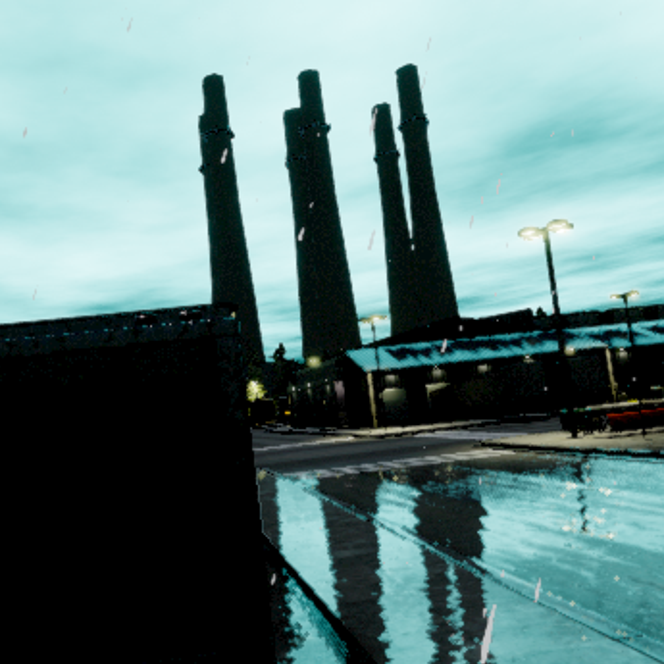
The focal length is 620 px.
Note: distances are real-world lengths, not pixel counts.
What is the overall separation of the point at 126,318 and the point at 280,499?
53.2ft

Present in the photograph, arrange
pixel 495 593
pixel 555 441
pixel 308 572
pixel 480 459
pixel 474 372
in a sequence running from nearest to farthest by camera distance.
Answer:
1. pixel 495 593
2. pixel 308 572
3. pixel 480 459
4. pixel 555 441
5. pixel 474 372

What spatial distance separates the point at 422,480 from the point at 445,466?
3.78 m

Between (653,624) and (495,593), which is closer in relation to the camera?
(653,624)

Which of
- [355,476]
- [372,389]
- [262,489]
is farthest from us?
[372,389]

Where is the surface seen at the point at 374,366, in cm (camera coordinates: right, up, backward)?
(351, -363, -5888)

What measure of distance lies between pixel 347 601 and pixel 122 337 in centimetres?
641

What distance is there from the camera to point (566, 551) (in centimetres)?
1173

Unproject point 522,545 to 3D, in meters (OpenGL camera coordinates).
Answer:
(3.55, -4.20, -12.36)

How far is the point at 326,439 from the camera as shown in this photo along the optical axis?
53.9m

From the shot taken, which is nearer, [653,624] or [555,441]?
[653,624]

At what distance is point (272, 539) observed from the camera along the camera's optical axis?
13.2 metres

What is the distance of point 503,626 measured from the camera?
24.6ft

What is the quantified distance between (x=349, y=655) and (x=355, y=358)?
175 feet

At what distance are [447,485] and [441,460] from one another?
7.85 metres

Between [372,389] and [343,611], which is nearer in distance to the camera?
[343,611]

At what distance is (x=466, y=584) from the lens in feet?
30.3

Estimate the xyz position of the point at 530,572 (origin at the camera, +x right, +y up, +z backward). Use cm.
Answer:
(316, -403, -1055)

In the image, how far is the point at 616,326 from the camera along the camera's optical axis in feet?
267

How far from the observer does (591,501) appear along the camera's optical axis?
53.6ft

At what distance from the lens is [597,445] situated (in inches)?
1050

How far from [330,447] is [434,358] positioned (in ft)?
66.1

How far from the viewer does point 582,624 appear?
7.46m
